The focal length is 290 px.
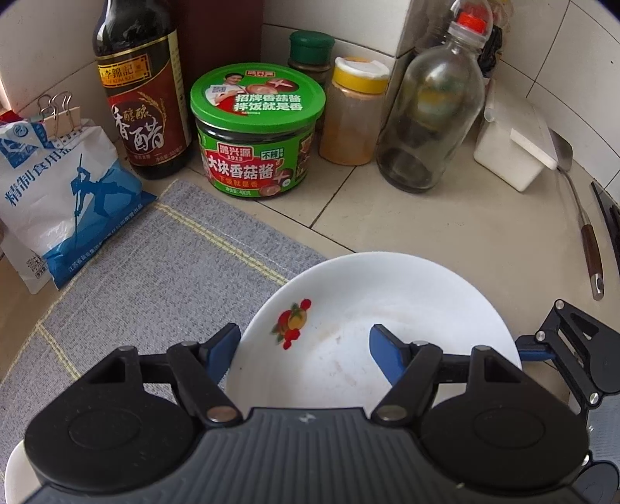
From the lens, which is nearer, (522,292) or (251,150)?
(251,150)

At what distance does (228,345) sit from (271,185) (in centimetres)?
13.8

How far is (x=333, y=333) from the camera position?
0.173m

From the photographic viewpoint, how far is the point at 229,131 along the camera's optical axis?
0.566 ft

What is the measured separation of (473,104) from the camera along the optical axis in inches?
6.93

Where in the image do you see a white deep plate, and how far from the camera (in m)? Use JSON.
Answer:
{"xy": [387, 294], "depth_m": 0.174}

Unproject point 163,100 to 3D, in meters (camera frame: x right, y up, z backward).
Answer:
(-0.110, 0.122, -0.177)

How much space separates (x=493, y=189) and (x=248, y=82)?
0.295 metres

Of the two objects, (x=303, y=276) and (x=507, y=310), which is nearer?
(x=303, y=276)

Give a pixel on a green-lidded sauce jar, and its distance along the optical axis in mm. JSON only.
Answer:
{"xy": [255, 131], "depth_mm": 171}

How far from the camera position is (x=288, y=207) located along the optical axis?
23.3cm

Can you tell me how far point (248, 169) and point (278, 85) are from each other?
7.3 cm

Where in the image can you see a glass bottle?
[433, 108]

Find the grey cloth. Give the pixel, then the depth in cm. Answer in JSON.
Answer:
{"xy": [154, 271], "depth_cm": 18.8}

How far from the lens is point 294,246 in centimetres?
21.1

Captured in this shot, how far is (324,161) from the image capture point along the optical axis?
0.270m

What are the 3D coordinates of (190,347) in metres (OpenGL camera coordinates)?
(-0.043, -0.032, -0.099)

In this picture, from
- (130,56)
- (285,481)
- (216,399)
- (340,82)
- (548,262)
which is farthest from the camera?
(548,262)

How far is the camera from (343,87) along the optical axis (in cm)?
21.0

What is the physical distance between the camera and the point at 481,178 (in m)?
0.297

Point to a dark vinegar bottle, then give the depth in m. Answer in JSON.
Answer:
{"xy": [143, 97], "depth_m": 0.163}

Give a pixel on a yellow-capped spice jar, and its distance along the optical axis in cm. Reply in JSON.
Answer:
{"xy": [357, 113], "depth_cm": 22.4}

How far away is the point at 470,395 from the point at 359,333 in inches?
4.48
